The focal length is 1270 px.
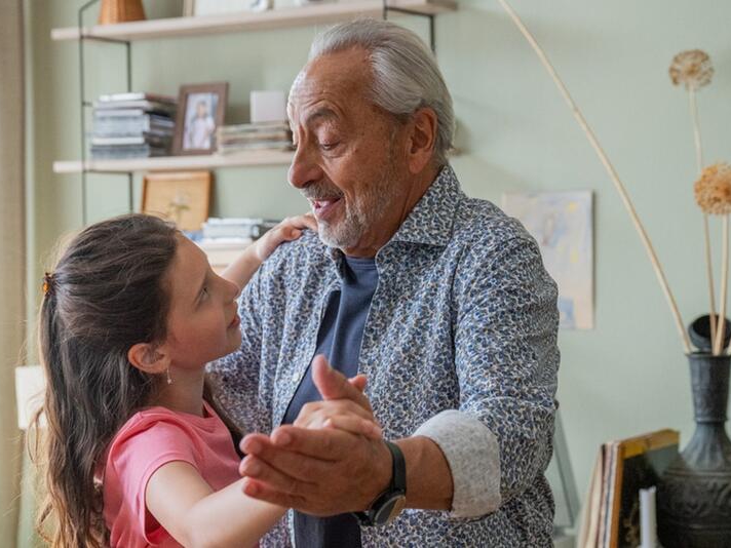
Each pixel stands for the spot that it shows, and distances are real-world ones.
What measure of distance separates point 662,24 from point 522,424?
2.30 meters

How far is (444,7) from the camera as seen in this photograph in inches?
147

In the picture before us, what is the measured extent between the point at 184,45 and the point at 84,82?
0.43 m

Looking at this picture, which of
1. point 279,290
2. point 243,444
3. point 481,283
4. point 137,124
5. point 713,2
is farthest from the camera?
point 137,124

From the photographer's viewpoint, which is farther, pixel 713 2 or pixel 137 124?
pixel 137 124

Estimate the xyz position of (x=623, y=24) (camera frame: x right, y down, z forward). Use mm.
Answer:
(712, -690, 3537)

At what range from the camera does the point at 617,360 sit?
11.8 feet

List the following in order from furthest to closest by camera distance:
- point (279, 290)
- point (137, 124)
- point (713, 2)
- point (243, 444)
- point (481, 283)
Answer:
point (137, 124) > point (713, 2) > point (279, 290) > point (481, 283) > point (243, 444)

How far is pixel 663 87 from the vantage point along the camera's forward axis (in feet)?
11.5

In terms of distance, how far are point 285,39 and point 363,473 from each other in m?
3.04

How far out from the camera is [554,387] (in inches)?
62.6

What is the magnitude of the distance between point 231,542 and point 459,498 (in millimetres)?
285

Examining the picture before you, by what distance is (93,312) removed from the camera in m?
1.84

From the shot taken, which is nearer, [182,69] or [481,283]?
[481,283]

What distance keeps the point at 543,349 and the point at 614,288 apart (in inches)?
80.6

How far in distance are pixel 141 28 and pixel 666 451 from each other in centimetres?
212

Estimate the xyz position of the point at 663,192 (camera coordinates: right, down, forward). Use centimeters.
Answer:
(81, -22, 350)

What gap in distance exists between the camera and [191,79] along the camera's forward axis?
14.0ft

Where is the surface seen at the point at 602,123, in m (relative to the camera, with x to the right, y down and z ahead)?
(0.66, -0.42, 3.57)

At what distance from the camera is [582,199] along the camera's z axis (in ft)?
11.8

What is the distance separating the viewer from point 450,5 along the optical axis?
3744 millimetres

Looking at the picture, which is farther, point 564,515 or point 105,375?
point 564,515

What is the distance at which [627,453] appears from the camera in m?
3.08
